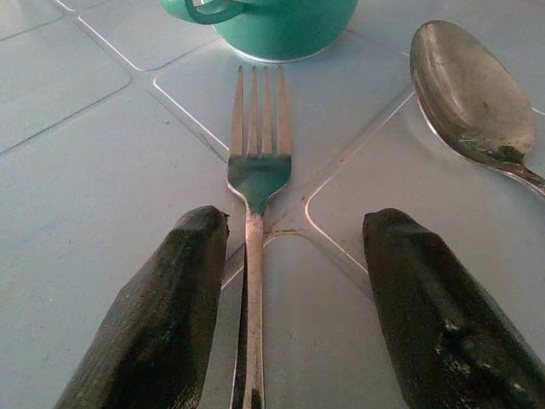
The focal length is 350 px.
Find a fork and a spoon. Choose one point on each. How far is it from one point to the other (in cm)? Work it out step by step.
Fork: at (256, 170), depth ≈ 12.2 cm
Spoon: at (464, 95), depth ≈ 11.8 cm
Gap across the image ≈ 7.6 cm
Depth gap = 12.2 - 11.8 = 0.4 cm
Total distance = √(gap across the image² + depth gap²) = √(7.6² + 0.4²) = 7.6 cm
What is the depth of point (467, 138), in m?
0.12
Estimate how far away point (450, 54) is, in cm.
12.4
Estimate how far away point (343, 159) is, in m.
0.13
